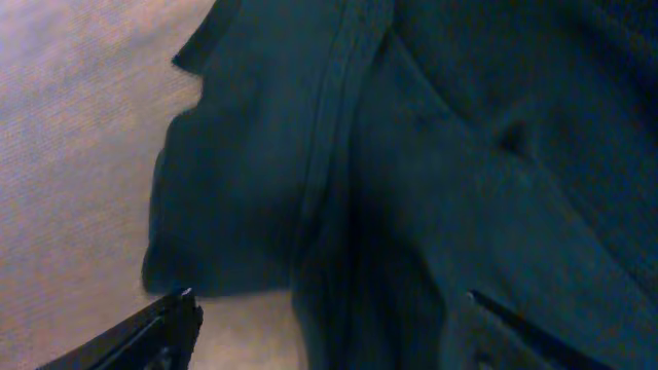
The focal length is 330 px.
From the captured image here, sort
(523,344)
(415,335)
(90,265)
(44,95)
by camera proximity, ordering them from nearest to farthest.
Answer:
(523,344) < (415,335) < (90,265) < (44,95)

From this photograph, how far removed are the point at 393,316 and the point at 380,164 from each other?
6.1 centimetres

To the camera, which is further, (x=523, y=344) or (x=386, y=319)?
(x=386, y=319)

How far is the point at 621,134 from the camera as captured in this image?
133 millimetres

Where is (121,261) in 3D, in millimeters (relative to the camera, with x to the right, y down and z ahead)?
(-92, 35, 149)

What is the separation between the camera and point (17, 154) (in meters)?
0.169

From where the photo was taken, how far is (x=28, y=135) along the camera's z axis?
17.1 centimetres

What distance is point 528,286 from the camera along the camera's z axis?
126mm

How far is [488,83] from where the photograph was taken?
0.145m

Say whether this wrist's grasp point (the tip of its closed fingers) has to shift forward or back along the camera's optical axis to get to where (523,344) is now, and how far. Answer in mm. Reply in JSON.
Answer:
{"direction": "back", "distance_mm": 31}

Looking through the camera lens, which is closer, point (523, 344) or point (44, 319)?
point (523, 344)

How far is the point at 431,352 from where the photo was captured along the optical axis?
0.126 m

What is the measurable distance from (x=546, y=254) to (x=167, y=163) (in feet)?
0.545

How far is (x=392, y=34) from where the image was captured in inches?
6.13

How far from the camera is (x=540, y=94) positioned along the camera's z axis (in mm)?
140

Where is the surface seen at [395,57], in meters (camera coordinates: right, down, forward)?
(0.032, -0.059, 0.154)

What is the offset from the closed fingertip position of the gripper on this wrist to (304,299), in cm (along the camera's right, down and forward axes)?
(-0.8, 1.2, 4.0)

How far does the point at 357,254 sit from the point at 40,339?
5.68 inches

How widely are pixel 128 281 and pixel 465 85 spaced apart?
17.2cm

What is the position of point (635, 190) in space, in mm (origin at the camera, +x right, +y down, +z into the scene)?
(119, 3, 127)

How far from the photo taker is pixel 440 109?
147 millimetres

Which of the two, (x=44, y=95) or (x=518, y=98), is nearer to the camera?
(x=518, y=98)

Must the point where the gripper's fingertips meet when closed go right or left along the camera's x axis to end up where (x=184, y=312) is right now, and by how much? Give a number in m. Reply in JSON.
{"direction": "left", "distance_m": 0.036}

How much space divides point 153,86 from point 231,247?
3.63 inches

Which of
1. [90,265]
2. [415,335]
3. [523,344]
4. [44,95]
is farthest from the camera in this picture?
[44,95]

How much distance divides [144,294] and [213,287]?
32mm

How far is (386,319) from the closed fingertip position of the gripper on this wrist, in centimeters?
4.8
